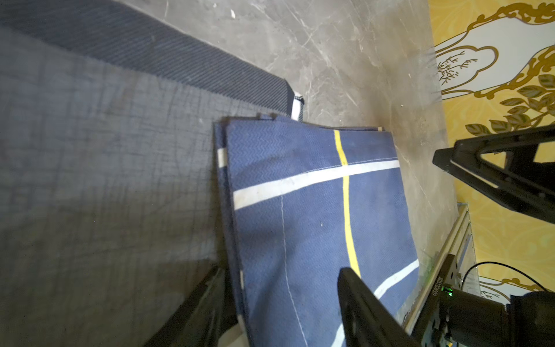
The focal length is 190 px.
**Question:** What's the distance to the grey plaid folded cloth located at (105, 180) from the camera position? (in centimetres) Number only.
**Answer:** 7

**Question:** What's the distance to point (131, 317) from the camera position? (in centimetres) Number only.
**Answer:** 8

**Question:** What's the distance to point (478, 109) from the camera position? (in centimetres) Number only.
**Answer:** 44

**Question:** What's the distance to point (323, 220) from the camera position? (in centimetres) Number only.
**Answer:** 14

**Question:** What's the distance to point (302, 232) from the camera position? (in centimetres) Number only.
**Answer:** 12

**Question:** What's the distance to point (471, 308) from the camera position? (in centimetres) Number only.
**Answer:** 25

